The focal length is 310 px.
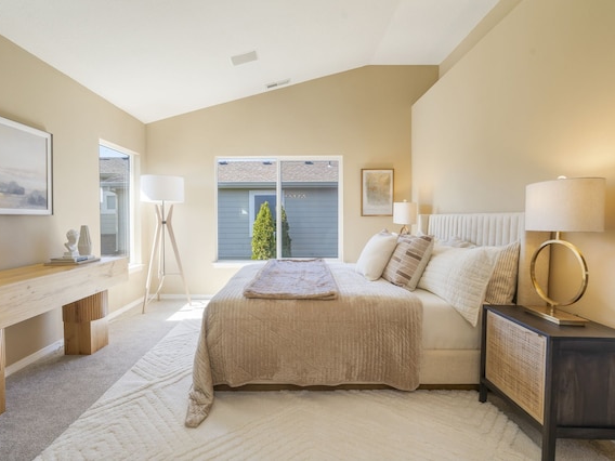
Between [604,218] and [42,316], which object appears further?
[42,316]

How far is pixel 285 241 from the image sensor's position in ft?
15.0

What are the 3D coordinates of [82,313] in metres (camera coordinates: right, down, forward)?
(-1.92, 0.71, 2.53)

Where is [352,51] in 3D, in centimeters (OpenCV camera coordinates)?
(54, -218, 375)

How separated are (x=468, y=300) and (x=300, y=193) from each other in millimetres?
2952

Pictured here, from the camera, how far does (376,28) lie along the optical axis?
3.32m

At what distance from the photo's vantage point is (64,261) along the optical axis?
7.88ft

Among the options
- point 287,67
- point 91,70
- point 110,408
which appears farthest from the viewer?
point 287,67

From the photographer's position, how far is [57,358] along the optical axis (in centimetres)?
246

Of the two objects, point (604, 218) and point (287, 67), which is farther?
point (287, 67)

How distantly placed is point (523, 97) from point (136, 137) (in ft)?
14.0

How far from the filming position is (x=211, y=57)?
121 inches

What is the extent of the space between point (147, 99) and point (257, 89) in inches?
54.4

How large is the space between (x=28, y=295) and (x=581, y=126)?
11.5ft

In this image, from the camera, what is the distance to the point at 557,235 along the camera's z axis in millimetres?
1798

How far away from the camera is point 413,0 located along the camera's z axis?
2.94 m

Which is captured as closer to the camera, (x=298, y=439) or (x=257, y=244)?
(x=298, y=439)

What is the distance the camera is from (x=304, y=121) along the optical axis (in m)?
4.33

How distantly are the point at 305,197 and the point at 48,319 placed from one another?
323cm

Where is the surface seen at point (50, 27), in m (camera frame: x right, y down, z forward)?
(-1.90, -1.50, 2.18)

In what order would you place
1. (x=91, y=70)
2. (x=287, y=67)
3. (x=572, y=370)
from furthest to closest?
1. (x=287, y=67)
2. (x=91, y=70)
3. (x=572, y=370)

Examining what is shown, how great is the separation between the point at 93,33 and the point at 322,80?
280 centimetres

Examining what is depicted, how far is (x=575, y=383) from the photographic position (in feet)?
4.76
